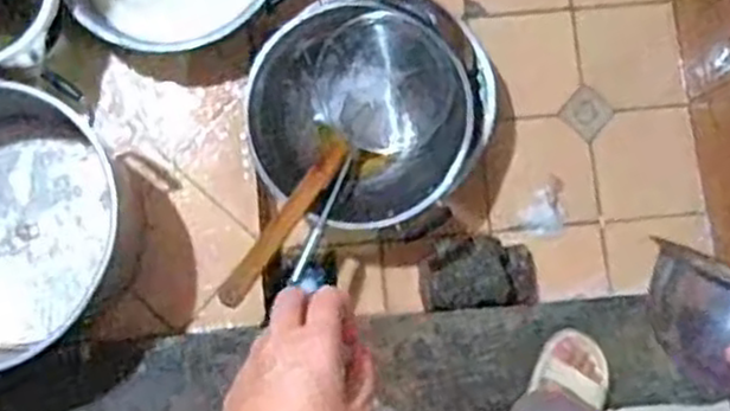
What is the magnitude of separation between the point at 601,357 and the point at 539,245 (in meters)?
0.293

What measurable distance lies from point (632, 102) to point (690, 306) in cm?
97.3

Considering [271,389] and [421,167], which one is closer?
[271,389]

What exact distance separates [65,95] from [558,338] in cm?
81.1

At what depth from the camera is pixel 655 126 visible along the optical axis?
1551 millimetres

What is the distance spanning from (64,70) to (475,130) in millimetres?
707

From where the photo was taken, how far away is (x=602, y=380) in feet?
4.227

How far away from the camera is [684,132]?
1537 millimetres

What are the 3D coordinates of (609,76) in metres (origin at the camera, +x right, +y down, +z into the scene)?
(0.467, -0.248, 1.568)

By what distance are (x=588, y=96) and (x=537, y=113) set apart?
0.105m

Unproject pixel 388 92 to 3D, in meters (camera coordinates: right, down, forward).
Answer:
(0.040, -0.196, 1.420)

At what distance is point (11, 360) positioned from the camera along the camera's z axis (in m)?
1.328

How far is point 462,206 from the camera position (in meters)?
1.479

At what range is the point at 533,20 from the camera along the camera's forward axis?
5.163 ft

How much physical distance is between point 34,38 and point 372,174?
587 millimetres

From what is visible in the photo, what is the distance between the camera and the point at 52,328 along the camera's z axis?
1.315 meters

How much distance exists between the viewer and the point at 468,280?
56.66 inches

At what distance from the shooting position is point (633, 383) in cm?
127.6

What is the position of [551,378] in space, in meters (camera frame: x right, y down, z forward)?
(0.280, 0.255, 1.285)
